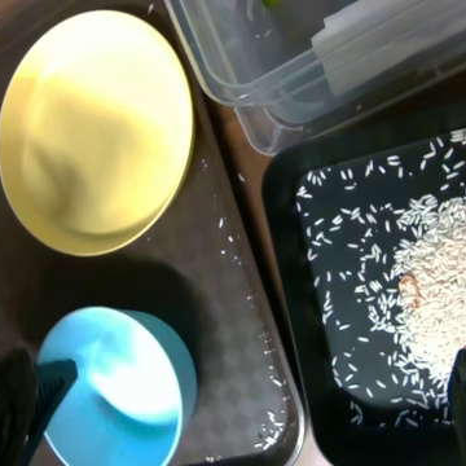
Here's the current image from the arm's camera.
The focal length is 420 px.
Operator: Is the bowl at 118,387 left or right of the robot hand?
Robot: Relative to the gripper, the bowl at 118,387 is on the left.
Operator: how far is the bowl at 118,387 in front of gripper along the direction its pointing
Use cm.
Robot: Along the gripper's pointing direction, the bowl at 118,387 lies ahead of the fingertips by 16.9 cm.
